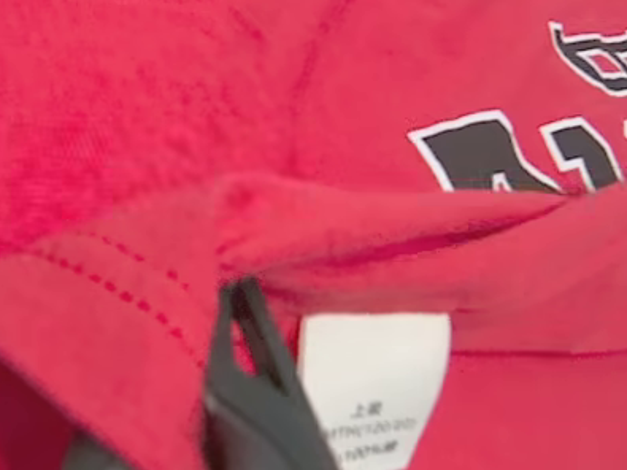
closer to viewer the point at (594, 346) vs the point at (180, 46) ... the point at (180, 46)
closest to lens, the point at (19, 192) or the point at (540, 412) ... the point at (19, 192)
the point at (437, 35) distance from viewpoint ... 222 mm
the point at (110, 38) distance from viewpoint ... 158 mm
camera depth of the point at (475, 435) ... 179 mm
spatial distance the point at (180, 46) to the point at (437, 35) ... 85 mm
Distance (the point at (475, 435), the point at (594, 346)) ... 48 mm
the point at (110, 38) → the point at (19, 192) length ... 43 mm
